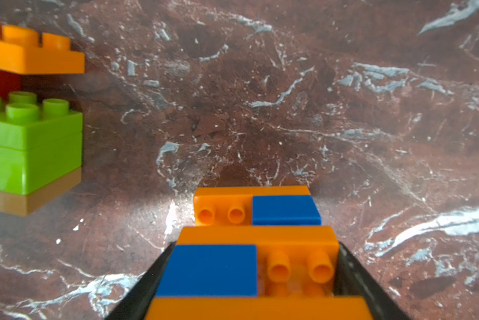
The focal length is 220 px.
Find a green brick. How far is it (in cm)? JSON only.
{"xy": [23, 127], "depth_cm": 8.6}
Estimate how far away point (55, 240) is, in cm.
13.4
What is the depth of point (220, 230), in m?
0.090
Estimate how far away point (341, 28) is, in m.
0.107
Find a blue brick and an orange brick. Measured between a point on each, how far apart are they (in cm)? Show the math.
Blue brick: pixel (207, 271), depth ≈ 7.3 cm
Orange brick: pixel (265, 311), depth ≈ 6.0 cm
Offset in the image plane ≈ 1.9 cm
Depth offset = 7.3 - 6.0 = 1.3 cm
Total distance = √(offset in the image plane² + depth offset²) = √(1.9² + 1.3²) = 2.3 cm
